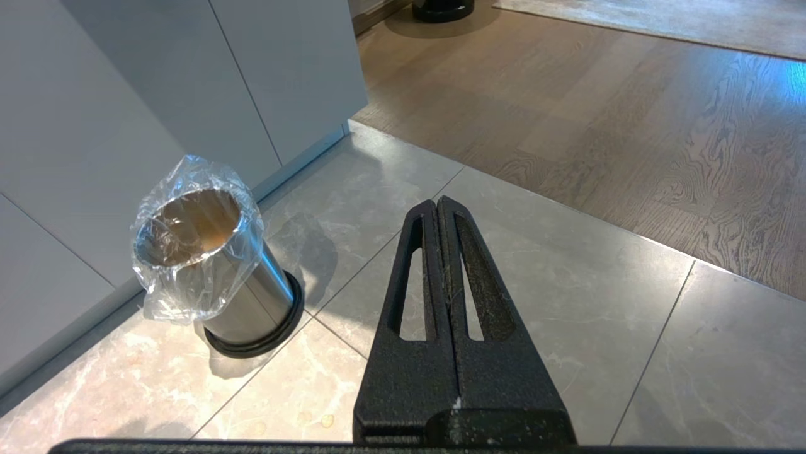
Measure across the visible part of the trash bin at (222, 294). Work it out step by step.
Real size ≈ 35.7 cm
Edges: (169, 199), (256, 355)
Apparent size = √((256 − 169)² + (355 − 199)²) = 179 px
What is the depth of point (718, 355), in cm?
73.2
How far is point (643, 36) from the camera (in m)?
1.498
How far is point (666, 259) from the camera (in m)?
0.874
